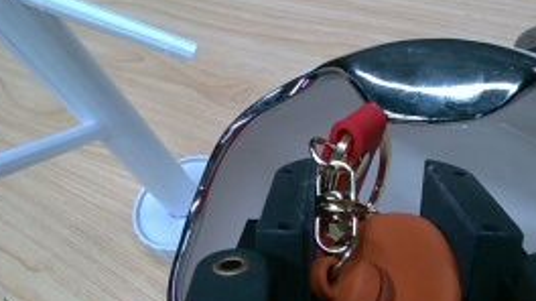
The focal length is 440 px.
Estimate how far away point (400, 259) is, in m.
0.083
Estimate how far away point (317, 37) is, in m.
0.303
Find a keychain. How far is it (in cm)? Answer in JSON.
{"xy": [384, 285], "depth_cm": 7.8}
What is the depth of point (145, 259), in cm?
23.5
